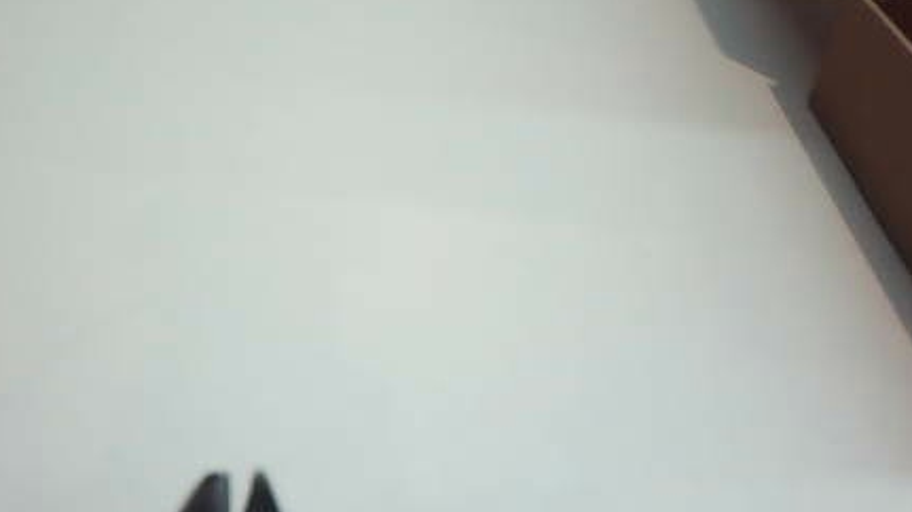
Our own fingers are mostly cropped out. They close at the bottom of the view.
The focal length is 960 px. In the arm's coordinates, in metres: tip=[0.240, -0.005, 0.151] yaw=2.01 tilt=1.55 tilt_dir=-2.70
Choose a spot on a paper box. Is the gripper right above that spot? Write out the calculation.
Paper box: at (904, 17)
Spot straight below the gripper: below the picture
Gap right in the picture ~ 0.276 m
Gap up in the picture ~ 0.344 m
Picture right, in the arm's axes = (cos(yaw), sin(yaw)) = (cos(2.01), sin(2.01)) = (-0.425, 0.905)
Picture up, in the arm's axes = (-sin(yaw), cos(yaw)) = (-0.905, -0.425)
Move = gap right * picture right + gap up * picture up = 0.276 * (-0.425, 0.905) + 0.344 * (-0.905, -0.425) = (-0.429, 0.104) m
Target = tip + move = (0.240, -0.005) + (-0.429, 0.104) = (-0.189, 0.099) m
Length of the move = sqrt((-0.429)**2 + 0.104**2) = 0.441 m
Lined up (within 0.02 m)? 0.441 >= 0.02, so no
